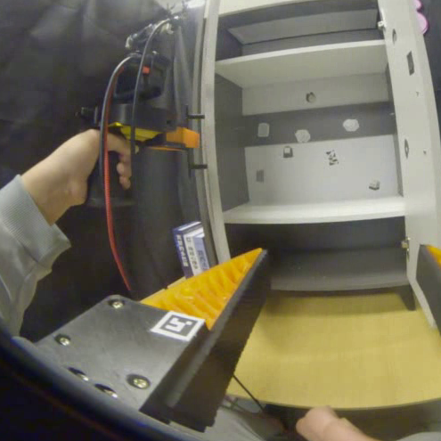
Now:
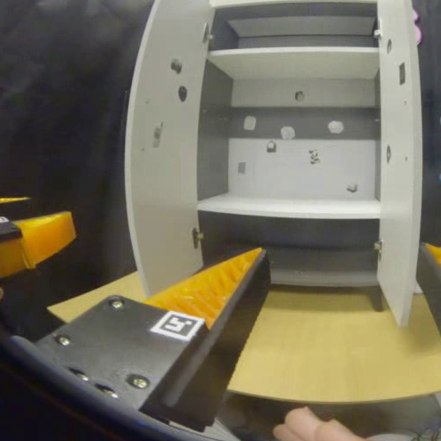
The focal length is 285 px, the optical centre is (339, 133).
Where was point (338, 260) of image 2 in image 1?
[367, 261]
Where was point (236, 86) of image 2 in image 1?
[246, 94]
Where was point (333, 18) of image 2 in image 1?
[334, 14]
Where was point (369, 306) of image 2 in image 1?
[401, 306]
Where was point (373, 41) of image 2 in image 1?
[378, 33]
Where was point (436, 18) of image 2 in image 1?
[439, 4]
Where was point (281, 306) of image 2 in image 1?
[313, 312]
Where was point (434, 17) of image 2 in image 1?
[437, 3]
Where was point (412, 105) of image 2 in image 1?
[424, 95]
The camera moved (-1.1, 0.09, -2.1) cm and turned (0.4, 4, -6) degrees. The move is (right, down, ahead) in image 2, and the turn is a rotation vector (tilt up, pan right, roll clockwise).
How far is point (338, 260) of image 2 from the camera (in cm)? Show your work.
Same point in image 1: (367, 261)
Lens distortion: too large to triangulate
Depth by eye ≈ 84.5 cm
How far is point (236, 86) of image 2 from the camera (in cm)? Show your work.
Same point in image 1: (246, 94)
Lens distortion: too large to triangulate
Depth by eye ≈ 98.3 cm
